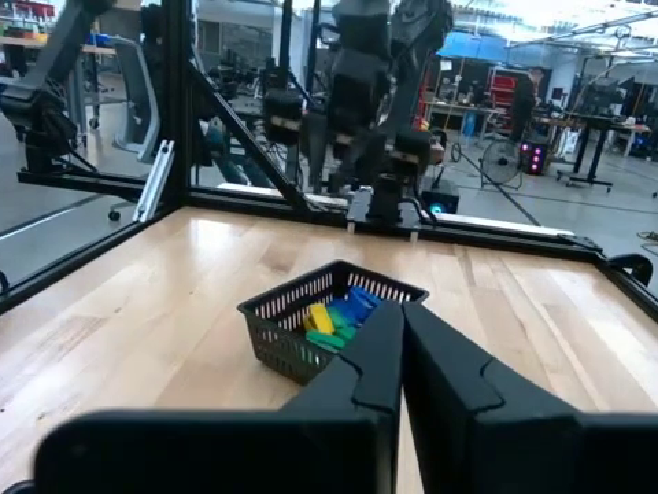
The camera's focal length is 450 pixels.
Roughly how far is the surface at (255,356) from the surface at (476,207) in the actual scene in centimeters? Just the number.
320.8
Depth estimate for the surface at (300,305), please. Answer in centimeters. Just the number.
43.6
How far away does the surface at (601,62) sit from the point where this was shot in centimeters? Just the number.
421.9
